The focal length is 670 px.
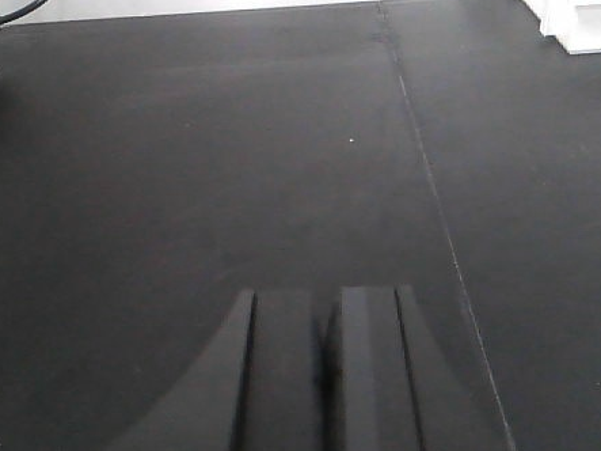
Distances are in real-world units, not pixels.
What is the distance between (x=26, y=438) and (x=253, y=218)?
17.7cm

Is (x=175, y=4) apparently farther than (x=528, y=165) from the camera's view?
Yes

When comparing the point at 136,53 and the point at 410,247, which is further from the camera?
the point at 136,53

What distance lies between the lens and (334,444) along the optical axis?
0.082 metres

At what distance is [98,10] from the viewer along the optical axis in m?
0.773

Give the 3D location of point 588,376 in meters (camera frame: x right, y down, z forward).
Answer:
(0.128, 0.067, 0.302)

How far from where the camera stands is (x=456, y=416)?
0.271 feet

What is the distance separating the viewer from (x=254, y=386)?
91 mm

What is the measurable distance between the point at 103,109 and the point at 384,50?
265mm

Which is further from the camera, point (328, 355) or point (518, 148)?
point (518, 148)

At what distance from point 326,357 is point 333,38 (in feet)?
1.998

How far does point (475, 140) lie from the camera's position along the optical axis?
47.6 centimetres

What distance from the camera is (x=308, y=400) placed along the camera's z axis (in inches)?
3.50

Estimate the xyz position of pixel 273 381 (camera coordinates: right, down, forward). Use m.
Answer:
(-0.004, 0.021, 0.092)

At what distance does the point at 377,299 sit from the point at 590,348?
0.247m

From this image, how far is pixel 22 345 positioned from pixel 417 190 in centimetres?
24.5

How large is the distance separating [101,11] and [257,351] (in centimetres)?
76.2

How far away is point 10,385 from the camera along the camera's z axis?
0.328 meters

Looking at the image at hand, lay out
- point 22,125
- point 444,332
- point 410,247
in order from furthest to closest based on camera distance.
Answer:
point 22,125 → point 410,247 → point 444,332

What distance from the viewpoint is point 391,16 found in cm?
70.5

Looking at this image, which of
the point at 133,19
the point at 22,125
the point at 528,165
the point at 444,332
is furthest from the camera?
the point at 133,19

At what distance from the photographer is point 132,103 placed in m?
0.576

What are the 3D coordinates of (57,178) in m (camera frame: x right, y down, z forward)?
(-0.172, -0.034, 0.482)
